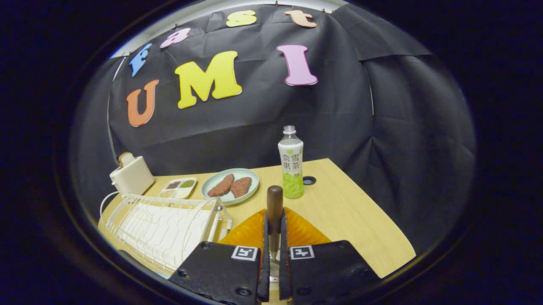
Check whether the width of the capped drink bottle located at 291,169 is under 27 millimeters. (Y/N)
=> N.
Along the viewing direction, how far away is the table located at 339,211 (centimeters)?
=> Approx. 28.0 centimeters.
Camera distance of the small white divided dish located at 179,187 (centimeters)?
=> Approx. 43.6 centimeters.
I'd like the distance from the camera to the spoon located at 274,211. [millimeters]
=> Approx. 109 millimeters.
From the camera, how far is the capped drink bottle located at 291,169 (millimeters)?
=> Approx. 309 millimeters.
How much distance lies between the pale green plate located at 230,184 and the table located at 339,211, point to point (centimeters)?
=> Approx. 33.9 centimeters.
